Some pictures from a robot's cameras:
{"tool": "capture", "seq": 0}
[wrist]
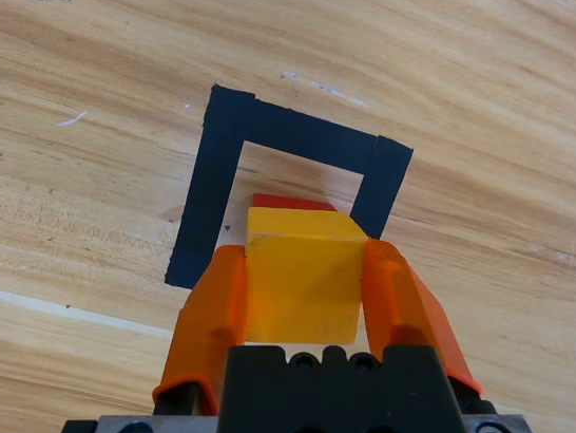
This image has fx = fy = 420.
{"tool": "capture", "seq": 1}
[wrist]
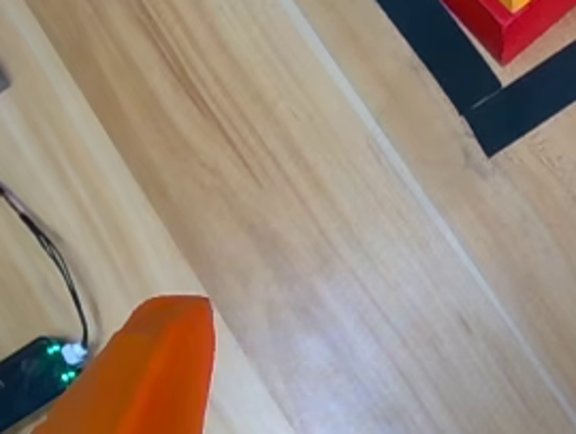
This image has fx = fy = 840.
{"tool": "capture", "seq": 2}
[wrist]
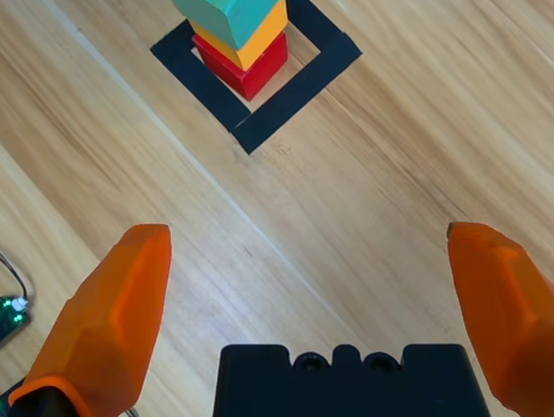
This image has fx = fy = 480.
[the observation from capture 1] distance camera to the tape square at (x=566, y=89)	31.1 centimeters
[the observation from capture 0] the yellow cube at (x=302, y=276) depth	13.8 centimeters
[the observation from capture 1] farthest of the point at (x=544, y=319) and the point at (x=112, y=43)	The point at (x=112, y=43)
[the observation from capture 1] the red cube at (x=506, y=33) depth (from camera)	29.0 centimeters
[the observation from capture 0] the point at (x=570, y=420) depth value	26.0 centimeters
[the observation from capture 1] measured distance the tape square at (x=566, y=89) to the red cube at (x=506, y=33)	3.9 centimeters
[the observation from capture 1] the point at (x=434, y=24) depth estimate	32.8 centimeters
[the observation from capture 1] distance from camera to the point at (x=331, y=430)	31.2 centimeters
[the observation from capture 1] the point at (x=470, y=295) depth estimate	30.7 centimeters
